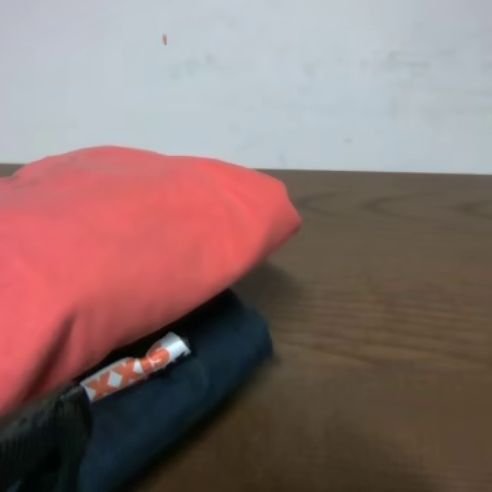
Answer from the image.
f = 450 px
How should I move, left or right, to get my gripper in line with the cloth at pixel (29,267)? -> left
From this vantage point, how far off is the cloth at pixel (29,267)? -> 7.6 inches
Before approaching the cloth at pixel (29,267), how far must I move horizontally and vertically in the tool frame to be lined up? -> left by 4.6 inches / down by 0.8 inches
